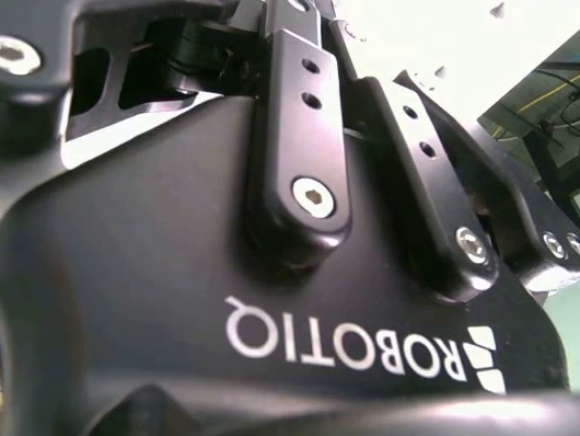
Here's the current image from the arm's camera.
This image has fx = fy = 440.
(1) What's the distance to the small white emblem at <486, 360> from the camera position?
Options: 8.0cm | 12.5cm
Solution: 8.0cm
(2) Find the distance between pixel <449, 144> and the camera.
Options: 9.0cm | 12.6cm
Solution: 12.6cm
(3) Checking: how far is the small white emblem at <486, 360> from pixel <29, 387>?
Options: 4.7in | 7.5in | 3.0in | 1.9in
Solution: 3.0in
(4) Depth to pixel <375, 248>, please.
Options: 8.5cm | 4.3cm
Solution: 8.5cm
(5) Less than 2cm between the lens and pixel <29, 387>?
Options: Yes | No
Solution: No
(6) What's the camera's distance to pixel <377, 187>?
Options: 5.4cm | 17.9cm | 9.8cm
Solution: 9.8cm
